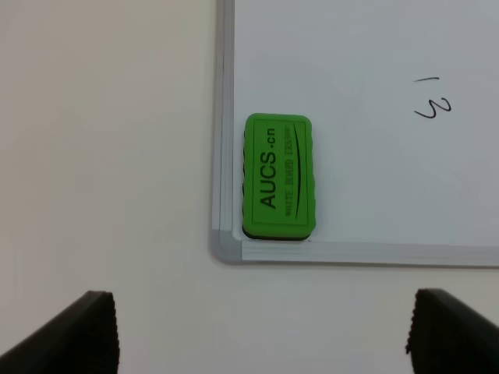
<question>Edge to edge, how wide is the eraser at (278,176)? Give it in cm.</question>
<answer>That'd be about 5.6 centimetres.</answer>
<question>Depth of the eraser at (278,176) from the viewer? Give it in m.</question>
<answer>The eraser at (278,176) sits about 0.385 metres away.</answer>
